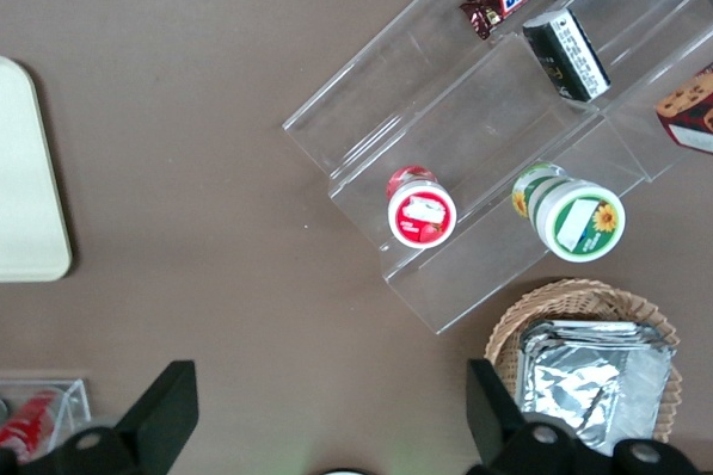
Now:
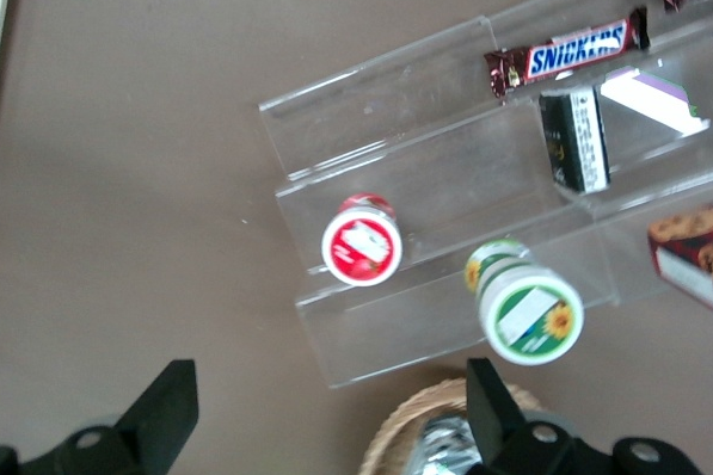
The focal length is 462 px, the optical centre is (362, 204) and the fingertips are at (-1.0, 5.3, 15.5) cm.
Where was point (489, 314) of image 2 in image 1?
[546, 233]
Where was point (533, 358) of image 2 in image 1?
[594, 253]
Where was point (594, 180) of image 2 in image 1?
[595, 86]
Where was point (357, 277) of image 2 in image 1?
[427, 240]
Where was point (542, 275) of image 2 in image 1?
[579, 187]
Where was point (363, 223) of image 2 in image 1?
[416, 196]
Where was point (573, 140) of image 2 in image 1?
[566, 59]
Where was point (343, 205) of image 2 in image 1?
[390, 186]
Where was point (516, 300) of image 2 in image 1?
[565, 214]
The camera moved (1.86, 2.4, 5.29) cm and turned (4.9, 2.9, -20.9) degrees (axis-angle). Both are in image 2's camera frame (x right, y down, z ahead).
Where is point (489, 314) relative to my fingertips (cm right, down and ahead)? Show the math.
Match in image 1: (546, 233)
Lens distortion: small
Corrected for the turn = (546, 233) rotated by (-4.9, -2.9, 20.9) degrees = (493, 331)
Parallax in y = 331 − 314 = 17 px
Pixels from centre = 331 − 204 = 127 px
Depth = (focal length × move down − pixels from centre × move ahead) ÷ parallax = (462 × 2.4 − 127 × 5.29) ÷ 17 = (1108.8 − 671.83) ÷ 17 = 436.97 ÷ 17 = 25.7 cm
Right of the camera = (x − centre x) × depth ÷ focal length = (489 − 362) × 25.7 ÷ 462 = 7.1 cm
Down from the camera = (y − centre y) × depth ÷ focal length = (314 − 204) × 25.7 ÷ 462 = 6.1 cm
Offset = (right, down, depth) − fingertips = (7.1, 6.1, 25.7) − (-1.0, 5.3, 15.5) = (8.1, 0.8, 10.2) cm
Between the fingers? no
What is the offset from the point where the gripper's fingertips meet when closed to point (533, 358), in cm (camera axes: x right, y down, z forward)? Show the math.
Match in image 1: (594, 253)
Lens distortion: small
Corrected for the turn = (594, 253) rotated by (-4.9, -2.9, 20.9) degrees = (531, 367)
Parallax in y = 367 − 358 = 9 px, too small to triangulate
Depth ≈ 26.5 cm
Right of the camera = (x − centre x) × depth ÷ focal length = (533 − 362) × 26.5 ÷ 462 = 9.8 cm
Down from the camera = (y − centre y) × depth ÷ focal length = (358 − 204) × 26.5 ÷ 462 = 8.8 cm
Offset = (right, down, depth) − fingertips = (9.8, 8.8, 26.5) − (-1.0, 5.3, 15.5) = (10.8, 3.5, 11.0) cm
Between the fingers? no
